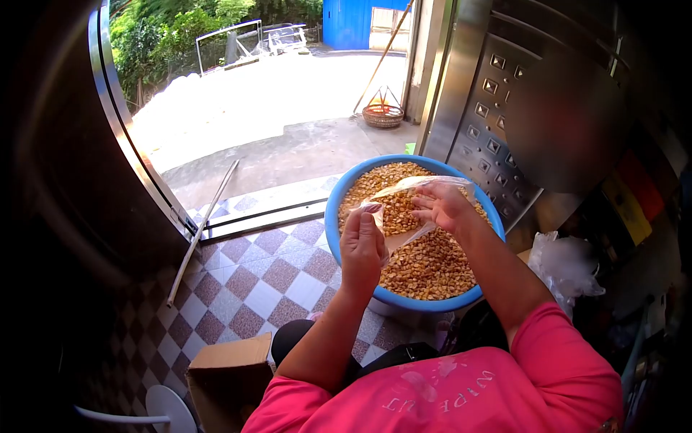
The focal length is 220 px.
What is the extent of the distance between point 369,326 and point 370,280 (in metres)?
0.624

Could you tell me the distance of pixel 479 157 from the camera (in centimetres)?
72.5

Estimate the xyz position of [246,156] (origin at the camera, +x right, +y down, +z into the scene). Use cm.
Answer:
(-101.2, -59.1, 175.0)

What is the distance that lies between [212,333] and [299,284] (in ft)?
1.538

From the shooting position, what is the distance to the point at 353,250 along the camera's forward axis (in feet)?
0.986

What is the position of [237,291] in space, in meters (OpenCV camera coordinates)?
(-0.540, 0.307, 0.851)

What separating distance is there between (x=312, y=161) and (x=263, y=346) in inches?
59.42

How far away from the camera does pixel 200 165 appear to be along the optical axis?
1688mm

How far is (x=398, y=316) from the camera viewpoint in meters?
0.848

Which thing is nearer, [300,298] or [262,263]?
[300,298]

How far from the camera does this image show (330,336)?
29.2cm

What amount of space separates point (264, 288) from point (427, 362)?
0.791 m

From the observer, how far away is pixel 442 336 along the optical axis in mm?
777

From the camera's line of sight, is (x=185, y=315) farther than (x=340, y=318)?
Yes

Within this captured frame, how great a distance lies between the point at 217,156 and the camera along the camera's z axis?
1.807 metres

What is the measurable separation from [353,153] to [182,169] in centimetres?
176.9

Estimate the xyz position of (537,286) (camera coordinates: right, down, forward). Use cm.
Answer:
(27.6, 9.9, 24.7)

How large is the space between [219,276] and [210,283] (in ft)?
0.209

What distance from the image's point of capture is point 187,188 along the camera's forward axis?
1.531 meters

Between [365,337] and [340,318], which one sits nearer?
[340,318]

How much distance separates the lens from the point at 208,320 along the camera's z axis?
0.737 m
